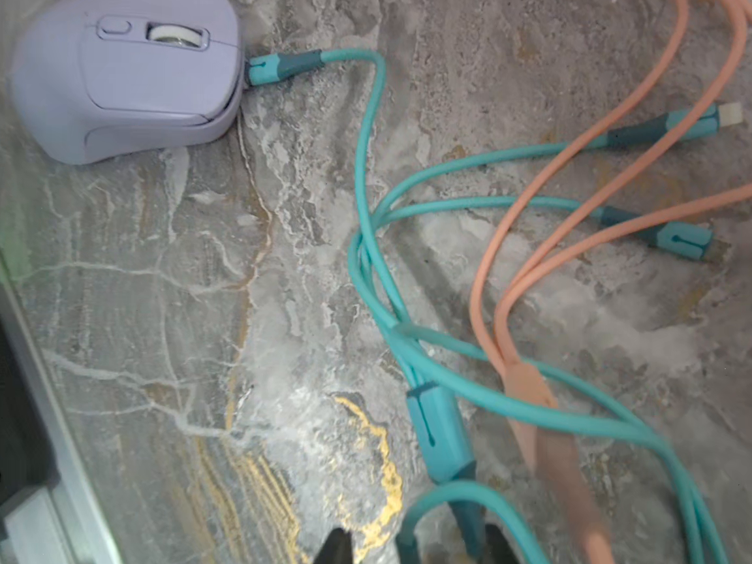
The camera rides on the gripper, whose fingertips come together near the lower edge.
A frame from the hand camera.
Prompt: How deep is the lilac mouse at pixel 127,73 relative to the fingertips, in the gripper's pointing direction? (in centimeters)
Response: It's 13 cm.

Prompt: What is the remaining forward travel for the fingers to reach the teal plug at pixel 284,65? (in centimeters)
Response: The teal plug at pixel 284,65: 13 cm.

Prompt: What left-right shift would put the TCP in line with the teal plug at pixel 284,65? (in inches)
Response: 2 in to the left, roughly.

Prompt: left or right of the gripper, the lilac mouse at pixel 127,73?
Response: Left, as far as I can tell.

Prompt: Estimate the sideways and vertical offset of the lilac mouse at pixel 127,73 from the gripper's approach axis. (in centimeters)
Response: It's 11 cm to the left and 9 cm up in the gripper's frame.

